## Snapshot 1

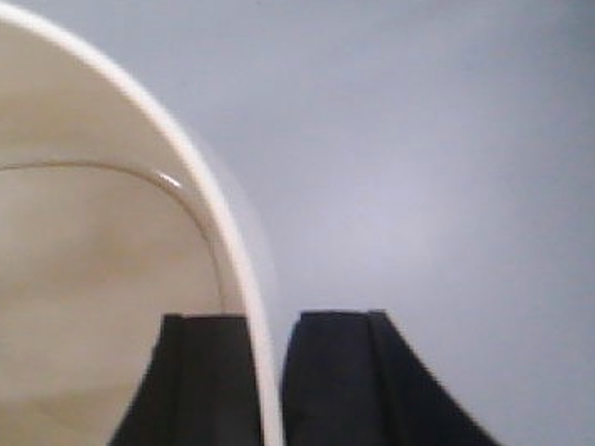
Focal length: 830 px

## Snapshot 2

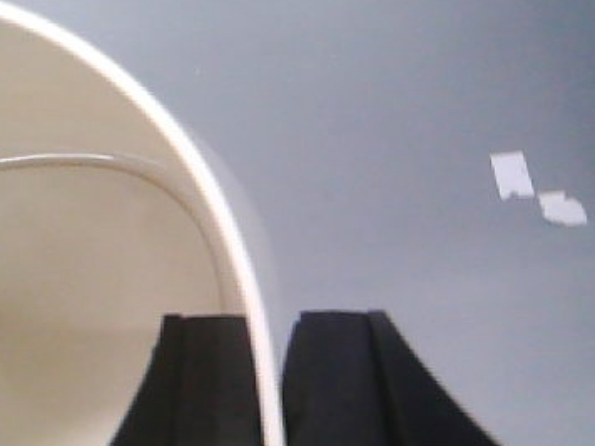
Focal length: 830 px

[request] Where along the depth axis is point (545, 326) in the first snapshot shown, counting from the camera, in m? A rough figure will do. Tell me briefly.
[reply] About 1.2 meters from the camera.
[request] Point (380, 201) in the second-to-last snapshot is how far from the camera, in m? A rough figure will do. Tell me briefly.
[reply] It's roughly 1.3 meters from the lens.
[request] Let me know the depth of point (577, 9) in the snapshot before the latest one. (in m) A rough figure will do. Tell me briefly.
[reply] I'd say 1.3 meters.
